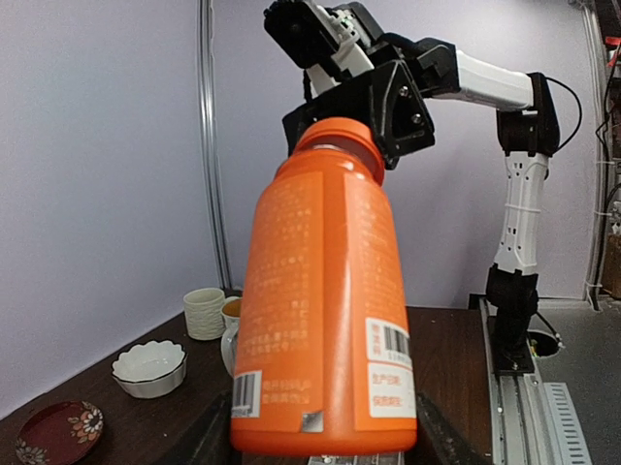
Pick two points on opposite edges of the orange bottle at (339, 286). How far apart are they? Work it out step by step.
Actual size ~ 4.6 cm
Opposite edges: (245, 288), (402, 285)
Apparent size = sqrt((402 - 245)**2 + (288 - 285)**2) = 157 px
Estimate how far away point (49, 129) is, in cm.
46.2
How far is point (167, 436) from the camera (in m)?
0.36
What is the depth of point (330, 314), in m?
0.08
